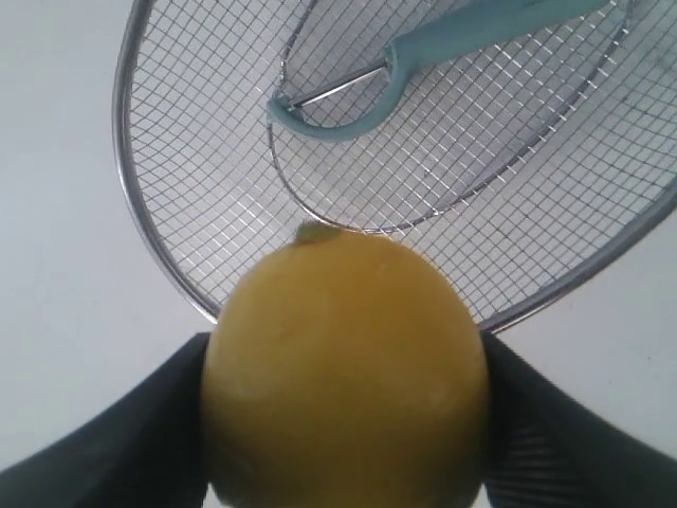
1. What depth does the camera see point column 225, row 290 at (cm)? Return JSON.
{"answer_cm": 29.8}
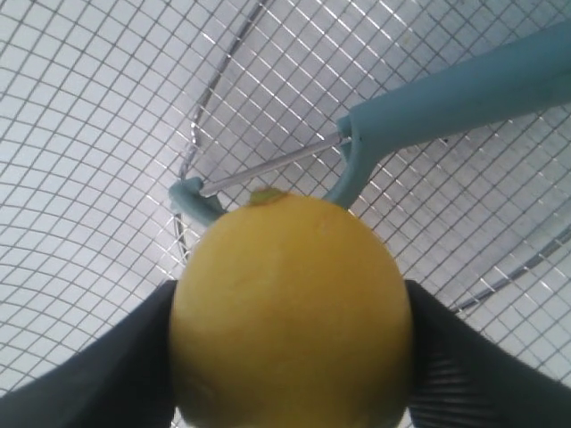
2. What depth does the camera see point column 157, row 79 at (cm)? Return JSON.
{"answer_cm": 15.1}
